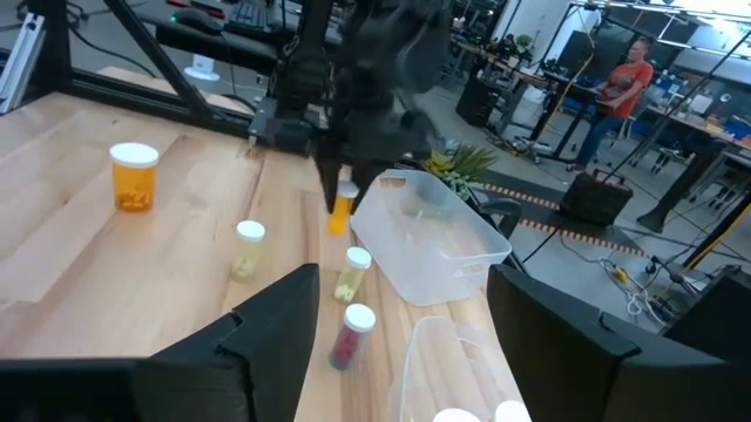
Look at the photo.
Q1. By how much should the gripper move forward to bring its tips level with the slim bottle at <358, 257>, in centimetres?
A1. 25.2 cm

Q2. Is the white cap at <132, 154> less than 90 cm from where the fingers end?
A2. yes

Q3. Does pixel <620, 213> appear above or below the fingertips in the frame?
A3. above

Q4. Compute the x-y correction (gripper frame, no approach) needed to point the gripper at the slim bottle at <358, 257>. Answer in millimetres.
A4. left 27 mm, down 123 mm

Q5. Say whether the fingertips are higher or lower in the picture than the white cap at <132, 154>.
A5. lower

